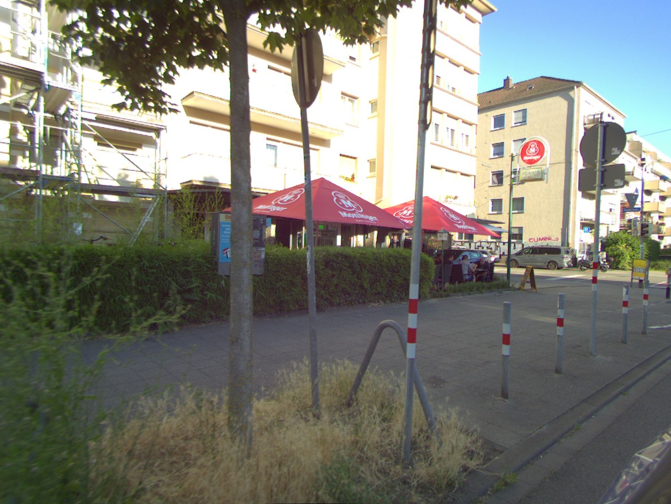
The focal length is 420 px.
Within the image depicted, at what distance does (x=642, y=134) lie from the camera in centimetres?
5391

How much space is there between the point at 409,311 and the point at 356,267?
142 cm

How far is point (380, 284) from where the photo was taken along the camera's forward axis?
954 cm

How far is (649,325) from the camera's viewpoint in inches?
343

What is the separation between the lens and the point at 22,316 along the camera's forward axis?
507cm

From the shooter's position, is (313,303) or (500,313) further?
(500,313)

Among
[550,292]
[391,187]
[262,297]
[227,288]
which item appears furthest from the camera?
[391,187]

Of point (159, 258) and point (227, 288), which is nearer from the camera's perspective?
point (159, 258)

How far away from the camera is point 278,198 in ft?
36.1

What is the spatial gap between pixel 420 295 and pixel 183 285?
628 cm

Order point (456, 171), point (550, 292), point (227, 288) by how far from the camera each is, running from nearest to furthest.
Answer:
point (227, 288) → point (550, 292) → point (456, 171)

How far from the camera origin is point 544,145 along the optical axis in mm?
39792

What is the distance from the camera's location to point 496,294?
12540 millimetres

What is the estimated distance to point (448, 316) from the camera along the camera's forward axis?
8480mm

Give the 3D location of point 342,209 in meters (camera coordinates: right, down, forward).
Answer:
(0.16, -1.00, 10.09)

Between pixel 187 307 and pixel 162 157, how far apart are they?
7.19 metres

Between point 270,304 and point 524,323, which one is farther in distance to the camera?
point 524,323

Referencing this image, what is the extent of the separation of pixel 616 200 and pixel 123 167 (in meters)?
48.1

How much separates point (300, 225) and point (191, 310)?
36.5ft

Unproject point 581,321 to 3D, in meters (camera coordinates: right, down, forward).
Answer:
(4.96, 1.34, 8.73)

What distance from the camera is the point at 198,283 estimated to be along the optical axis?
6554 millimetres

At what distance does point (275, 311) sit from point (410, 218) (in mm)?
7101

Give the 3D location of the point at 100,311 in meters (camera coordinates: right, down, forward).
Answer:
(-3.37, 0.82, 5.79)
